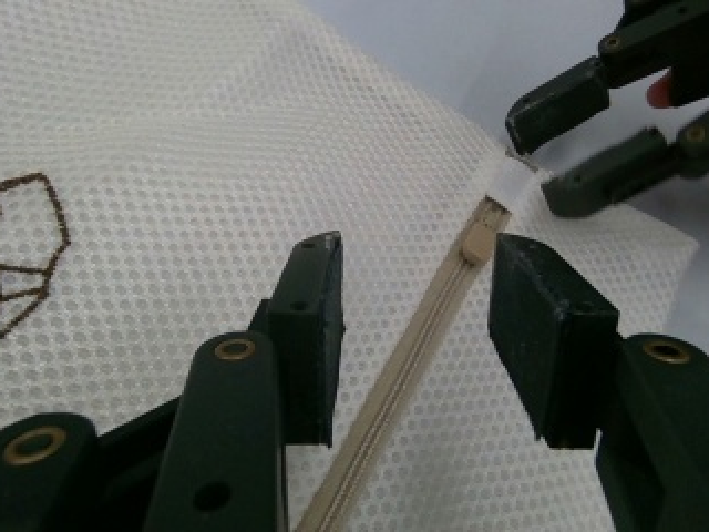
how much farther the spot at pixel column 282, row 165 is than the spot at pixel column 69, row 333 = 0.04 m
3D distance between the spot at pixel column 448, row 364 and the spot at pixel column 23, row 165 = 0.14 m
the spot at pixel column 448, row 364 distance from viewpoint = 0.16 m
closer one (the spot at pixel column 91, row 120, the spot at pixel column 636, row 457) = the spot at pixel column 636, row 457
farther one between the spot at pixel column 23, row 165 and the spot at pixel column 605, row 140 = the spot at pixel column 605, row 140
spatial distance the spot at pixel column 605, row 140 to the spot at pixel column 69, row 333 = 0.24 m
